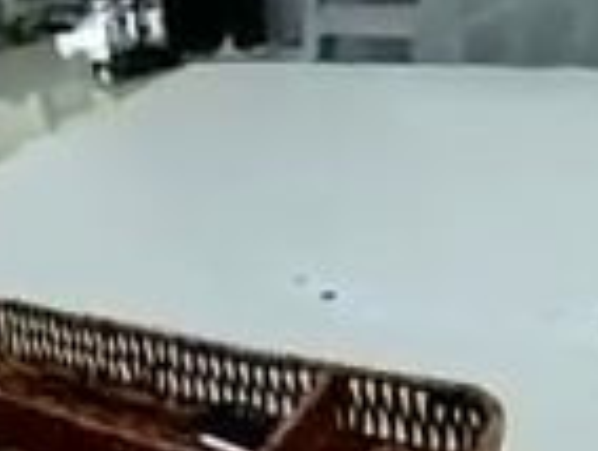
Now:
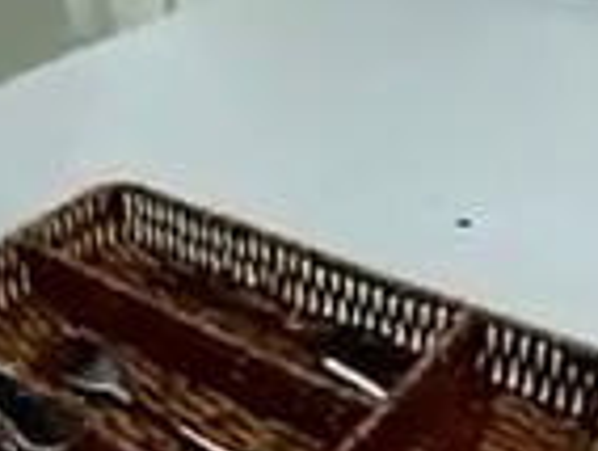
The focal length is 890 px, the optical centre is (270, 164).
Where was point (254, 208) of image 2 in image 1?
[120, 307]
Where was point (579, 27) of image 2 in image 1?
[437, 97]
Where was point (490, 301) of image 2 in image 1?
[349, 358]
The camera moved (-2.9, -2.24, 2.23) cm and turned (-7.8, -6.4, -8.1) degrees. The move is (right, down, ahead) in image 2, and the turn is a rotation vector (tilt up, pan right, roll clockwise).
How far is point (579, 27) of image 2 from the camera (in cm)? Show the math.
Same point in image 1: (437, 97)
Lens distortion: too large to triangulate
Depth ≈ 97.2 cm
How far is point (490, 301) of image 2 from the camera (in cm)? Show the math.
Same point in image 1: (349, 358)
Lens distortion: too large to triangulate
Depth ≈ 52.6 cm
